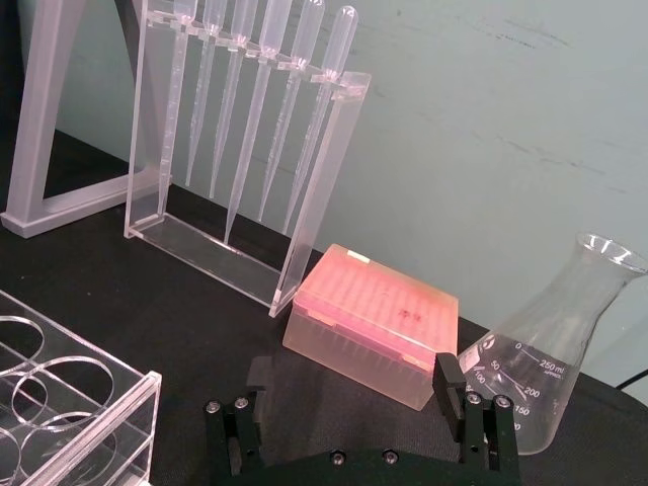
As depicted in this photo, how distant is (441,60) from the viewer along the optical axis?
1.883 feet

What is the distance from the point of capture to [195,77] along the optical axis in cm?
71.4

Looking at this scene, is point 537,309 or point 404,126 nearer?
point 537,309

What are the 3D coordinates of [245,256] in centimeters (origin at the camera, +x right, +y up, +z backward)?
(-7.1, -1.2, -36.6)

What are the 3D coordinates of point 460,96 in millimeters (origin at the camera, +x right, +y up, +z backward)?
(202, 217, -586)

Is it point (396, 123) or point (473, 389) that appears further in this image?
point (396, 123)

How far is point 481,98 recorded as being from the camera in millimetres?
578

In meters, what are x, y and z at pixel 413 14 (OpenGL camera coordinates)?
(0.128, 0.326, -0.562)

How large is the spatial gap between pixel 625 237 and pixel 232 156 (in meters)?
0.667

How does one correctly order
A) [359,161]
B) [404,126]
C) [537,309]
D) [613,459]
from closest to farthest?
[537,309] → [613,459] → [404,126] → [359,161]

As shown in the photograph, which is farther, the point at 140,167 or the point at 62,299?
the point at 140,167

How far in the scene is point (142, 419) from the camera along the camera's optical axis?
0.504 ft

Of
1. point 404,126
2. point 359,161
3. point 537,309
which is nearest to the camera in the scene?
point 537,309

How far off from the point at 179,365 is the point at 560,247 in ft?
1.983

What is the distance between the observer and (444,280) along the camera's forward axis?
0.717m

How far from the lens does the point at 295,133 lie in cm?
69.8

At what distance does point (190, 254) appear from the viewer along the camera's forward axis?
1.132 ft

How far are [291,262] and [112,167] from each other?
0.263m

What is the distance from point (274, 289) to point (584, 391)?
293 millimetres

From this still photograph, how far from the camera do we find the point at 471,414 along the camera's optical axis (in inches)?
5.31

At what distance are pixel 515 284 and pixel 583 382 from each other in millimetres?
327

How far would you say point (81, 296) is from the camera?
275 millimetres

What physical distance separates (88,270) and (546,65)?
0.597 meters
